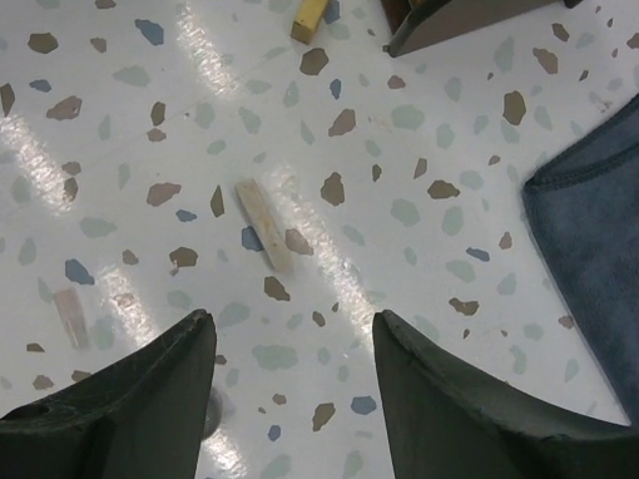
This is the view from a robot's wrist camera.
Q1. Moving forward 420 mm along where it's aimed, does the hand stay short of the tan block seen at (x=312, y=6)? Return a boolean.
A1. false

Q2. What left-right shift would put the TCP in line with the blue-grey cloth seen at (x=625, y=267)?
A2. right by 209 mm

Q3. Would moving the gripper 50 mm in its pointing direction leave it still before the tan stick seen at (x=264, y=223)? Return a boolean.
A3. true

